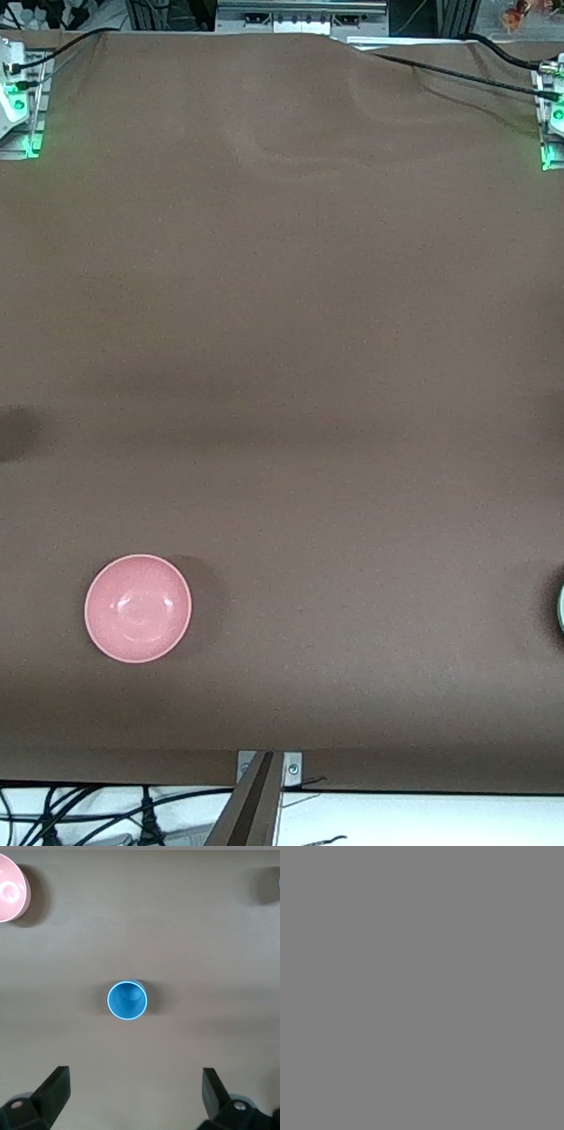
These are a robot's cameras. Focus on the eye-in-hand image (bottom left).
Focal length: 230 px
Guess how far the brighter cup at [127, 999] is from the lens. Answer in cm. Approximately 55.5 cm.
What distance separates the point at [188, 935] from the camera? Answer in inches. The camera is 20.3 in from the point at [188, 935].
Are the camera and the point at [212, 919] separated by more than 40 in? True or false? False.
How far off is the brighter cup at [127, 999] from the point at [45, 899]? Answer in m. That's roughly 0.298 m.
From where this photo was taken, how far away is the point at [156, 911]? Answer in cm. That's 51.1 cm.
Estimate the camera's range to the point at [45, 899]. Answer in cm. Approximately 52.8 cm.
